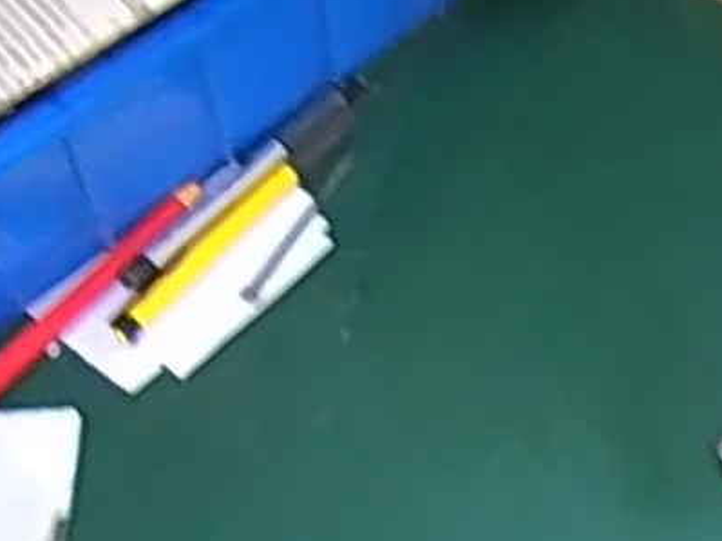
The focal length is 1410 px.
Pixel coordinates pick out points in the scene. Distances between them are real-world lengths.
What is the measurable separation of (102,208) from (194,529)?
0.117 m

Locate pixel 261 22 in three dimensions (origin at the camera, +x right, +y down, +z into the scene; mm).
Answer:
(-34, -86, 489)

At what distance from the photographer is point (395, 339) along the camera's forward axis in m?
0.493

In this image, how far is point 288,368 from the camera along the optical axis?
19.27 inches

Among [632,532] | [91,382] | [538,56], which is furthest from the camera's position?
[538,56]

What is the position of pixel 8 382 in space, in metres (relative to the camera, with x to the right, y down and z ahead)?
(-0.118, 0.037, 0.490)

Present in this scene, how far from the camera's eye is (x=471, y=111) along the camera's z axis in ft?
1.807

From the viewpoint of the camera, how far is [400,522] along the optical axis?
0.452 meters

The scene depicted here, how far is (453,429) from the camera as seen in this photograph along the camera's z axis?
470mm

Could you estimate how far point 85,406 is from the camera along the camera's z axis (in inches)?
19.09

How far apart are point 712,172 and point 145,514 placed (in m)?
0.244

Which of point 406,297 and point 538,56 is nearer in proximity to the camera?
point 406,297

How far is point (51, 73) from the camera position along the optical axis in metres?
0.439

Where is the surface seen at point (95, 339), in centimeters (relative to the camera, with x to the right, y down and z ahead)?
(-9.0, 2.3, 49.7)

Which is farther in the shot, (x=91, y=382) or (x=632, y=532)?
(x=91, y=382)

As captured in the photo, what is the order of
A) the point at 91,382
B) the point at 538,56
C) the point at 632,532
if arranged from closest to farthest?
the point at 632,532, the point at 91,382, the point at 538,56

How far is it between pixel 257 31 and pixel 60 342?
0.127 metres

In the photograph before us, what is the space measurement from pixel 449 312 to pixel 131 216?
12.0 centimetres

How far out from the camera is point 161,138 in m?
0.501

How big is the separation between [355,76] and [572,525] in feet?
0.667

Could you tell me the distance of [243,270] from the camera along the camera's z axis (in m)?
0.509

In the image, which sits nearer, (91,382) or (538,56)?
(91,382)

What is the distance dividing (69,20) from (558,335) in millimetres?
192
